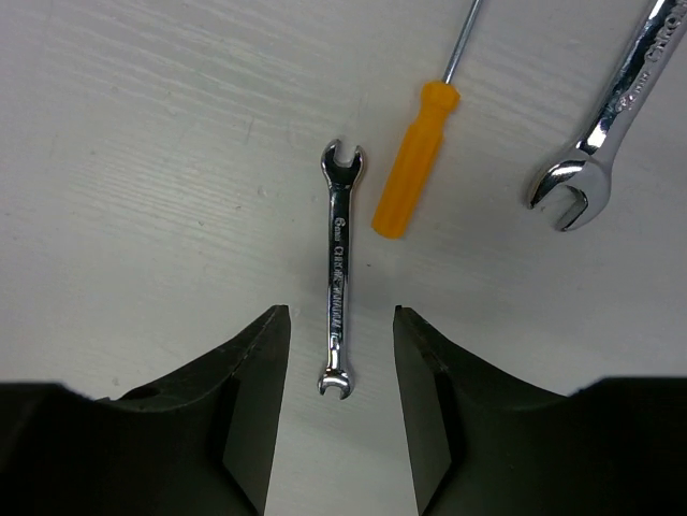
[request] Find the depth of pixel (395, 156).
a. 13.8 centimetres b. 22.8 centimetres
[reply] a
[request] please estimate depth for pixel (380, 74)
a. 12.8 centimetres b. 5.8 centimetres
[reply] a
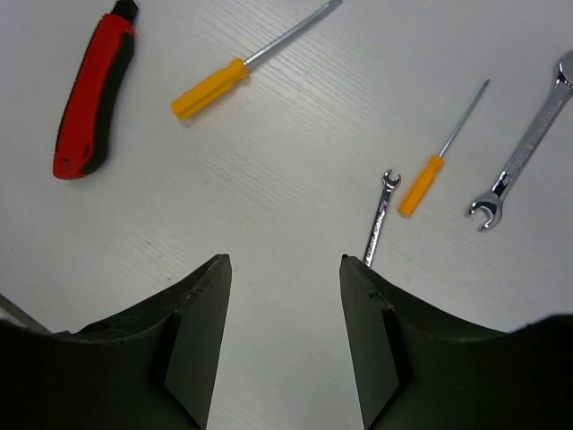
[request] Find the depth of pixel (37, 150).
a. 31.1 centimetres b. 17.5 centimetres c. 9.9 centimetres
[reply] a
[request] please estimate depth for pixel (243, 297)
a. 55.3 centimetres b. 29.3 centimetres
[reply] b
